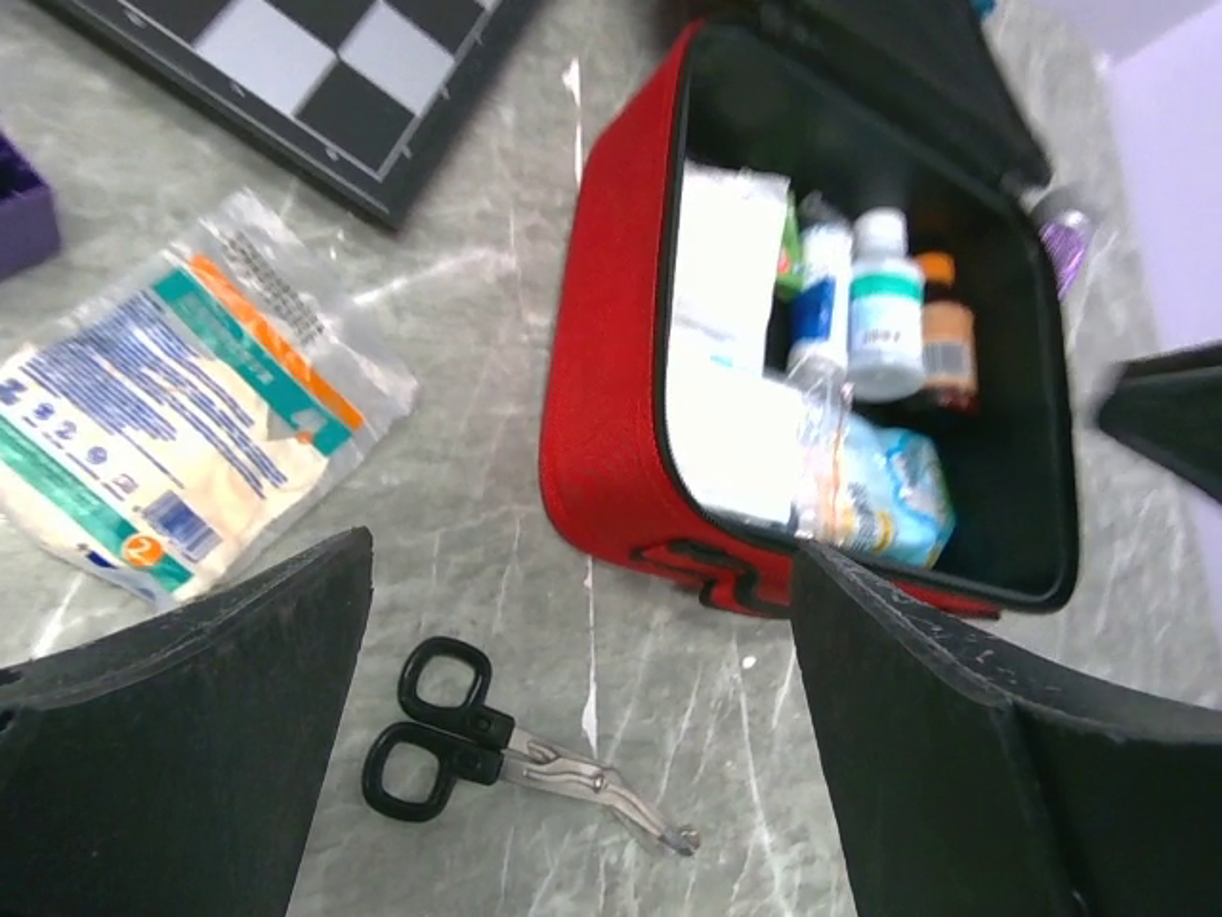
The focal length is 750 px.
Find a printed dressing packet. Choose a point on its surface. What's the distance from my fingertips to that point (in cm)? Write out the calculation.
Where the fingertips would meet: at (578, 552), depth ≈ 14.9 cm
Printed dressing packet: at (174, 428), depth ≈ 23.7 cm
Ahead = object depth - fingertip depth = 23.7 - 14.9 = 8.8 cm
Right of the fingertips ≈ -13.3 cm
Down from the fingertips ≈ -2.9 cm
Straight-line distance = sqrt(ahead^2 + right^2 + down^2) = sqrt(8.8^2 + (-13.3)^2 + (-2.9)^2) = 16.2 cm
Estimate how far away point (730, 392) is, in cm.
34.4
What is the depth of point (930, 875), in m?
0.084
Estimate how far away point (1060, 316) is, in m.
0.397
